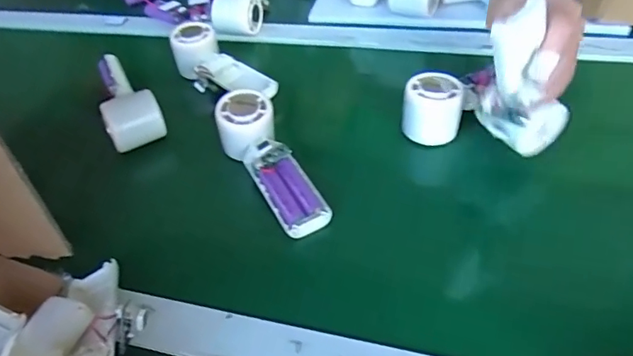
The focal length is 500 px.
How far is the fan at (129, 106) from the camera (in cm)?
58.8
